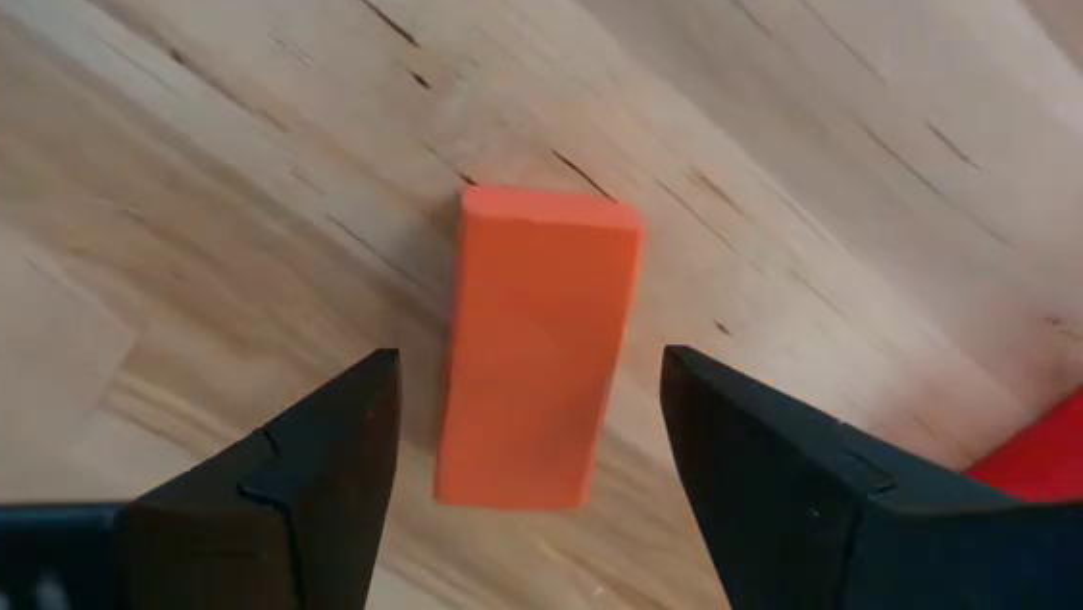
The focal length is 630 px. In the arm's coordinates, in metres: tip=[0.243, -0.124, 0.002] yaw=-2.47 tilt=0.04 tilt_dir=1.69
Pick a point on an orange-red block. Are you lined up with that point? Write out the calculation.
Orange-red block: pixel (535, 345)
Going straight down, the gripper lands at: (537, 371)
Gap right in the picture ≈ -0.001 m
Gap up in the picture ≈ 0.007 m
Picture right, in the arm's axes = (cos(yaw), sin(yaw)) = (cos(-2.47), sin(-2.47)) = (-0.783, -0.622)
Picture up, in the arm's axes = (-sin(yaw), cos(yaw)) = (0.622, -0.783)
Move = gap right × picture right + gap up × picture up = -0.001 × (-0.783, -0.622) + 0.007 × (0.622, -0.783) = (0.005, -0.005) m
Target = tip + move = (0.243, -0.124) + (0.005, -0.005) = (0.248, -0.129) m
Length of the move = √(0.005² + (-0.005)²) = 0.007 m
Lined up (within 0.02 m)? 0.007 < 0.02, so yes
